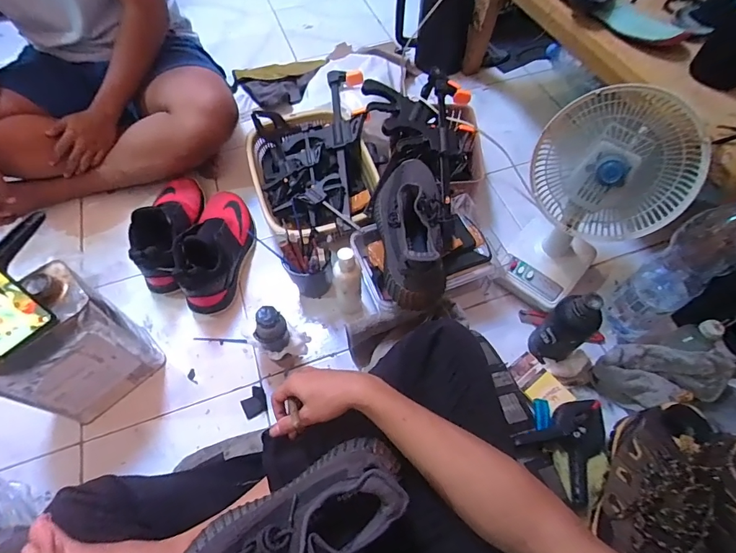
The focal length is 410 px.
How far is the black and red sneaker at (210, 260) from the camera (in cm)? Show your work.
Opposite edges: (232, 192), (190, 309)
True size across the view ≈ 24.1 cm
Size in pixels = √((232 - 190)² + (309 - 192)²) = 124 px
Depth = focal length · true size / size in pixels = 410 · 24.1 / 124 = 79.7 cm
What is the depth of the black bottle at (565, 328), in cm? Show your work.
Opposite edges: (534, 357), (600, 296)
True size across the view ≈ 14.1 cm
Size in pixels = √((600 - 534)² + (357 - 296)²) = 90 px
Depth = focal length · true size / size in pixels = 410 · 14.1 / 90 = 64.2 cm
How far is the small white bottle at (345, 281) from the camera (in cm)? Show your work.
Opposite edges: (346, 247), (348, 315)
True size across the view ≈ 11.9 cm
Size in pixels = √((348 - 346)² + (315 - 247)²) = 68 px
Depth = focal length · true size / size in pixels = 410 · 11.9 / 68 = 71.8 cm
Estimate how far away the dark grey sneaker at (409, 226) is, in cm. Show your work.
Opposite edges: (408, 159), (417, 311)
True size across the view ≈ 25.4 cm
Size in pixels = √((417 - 408)² + (311 - 159)²) = 152 px
Depth = focal length · true size / size in pixels = 410 · 25.4 / 152 = 68.5 cm
